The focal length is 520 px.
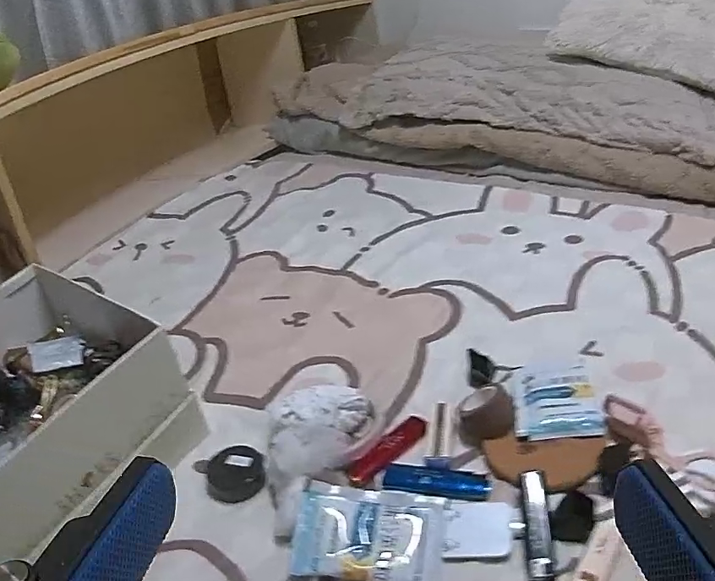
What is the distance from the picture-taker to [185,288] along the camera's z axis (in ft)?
2.164

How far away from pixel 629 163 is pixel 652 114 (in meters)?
0.100

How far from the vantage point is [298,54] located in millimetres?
1063

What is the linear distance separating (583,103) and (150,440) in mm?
780

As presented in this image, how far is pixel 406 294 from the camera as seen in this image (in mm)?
596

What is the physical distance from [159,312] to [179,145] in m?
0.676

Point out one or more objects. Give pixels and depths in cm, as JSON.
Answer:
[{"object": "white container", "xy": [72, 457], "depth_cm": 32.3}, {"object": "low wooden shelf", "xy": [72, 102], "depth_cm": 90.1}]

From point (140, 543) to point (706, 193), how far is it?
0.826m

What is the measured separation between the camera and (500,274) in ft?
1.943

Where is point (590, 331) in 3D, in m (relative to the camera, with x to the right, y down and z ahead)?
(0.228, 0.039, 0.476)

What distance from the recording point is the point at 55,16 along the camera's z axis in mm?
864

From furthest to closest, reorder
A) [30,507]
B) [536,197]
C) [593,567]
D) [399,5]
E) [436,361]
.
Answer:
[399,5] > [536,197] > [436,361] > [30,507] > [593,567]

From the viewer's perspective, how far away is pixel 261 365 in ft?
1.719

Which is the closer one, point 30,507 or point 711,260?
point 30,507

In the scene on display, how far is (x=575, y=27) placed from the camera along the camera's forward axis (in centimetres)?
80.4

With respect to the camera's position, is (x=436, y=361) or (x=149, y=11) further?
(x=149, y=11)

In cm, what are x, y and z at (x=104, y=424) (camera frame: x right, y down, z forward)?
(-19.0, 9.6, 34.7)

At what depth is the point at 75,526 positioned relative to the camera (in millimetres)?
80
